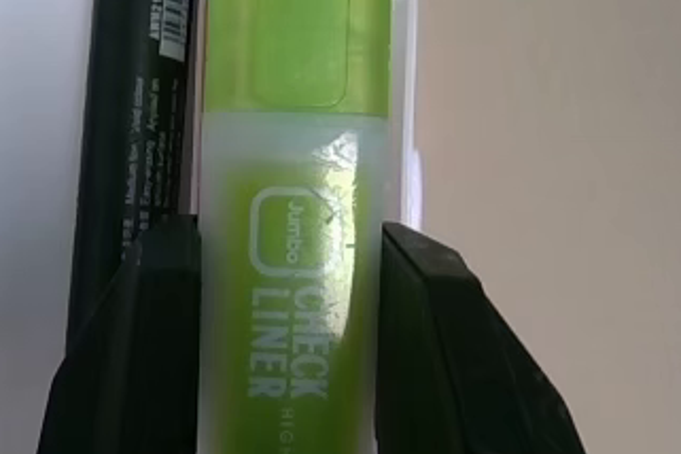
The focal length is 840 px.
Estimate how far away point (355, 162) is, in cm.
10.6
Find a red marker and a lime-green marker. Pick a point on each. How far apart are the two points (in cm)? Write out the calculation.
Red marker: pixel (143, 22), depth ≈ 14.5 cm
Lime-green marker: pixel (293, 90), depth ≈ 10.6 cm
Difference in the image plane ≈ 2.9 cm
Depth difference = 14.5 - 10.6 = 3.9 cm
Total distance = sqrt(difference in the image plane^2 + depth difference^2) = sqrt(2.9^2 + 3.9^2) = 4.9 cm
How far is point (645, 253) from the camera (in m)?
0.15
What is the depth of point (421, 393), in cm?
9.1
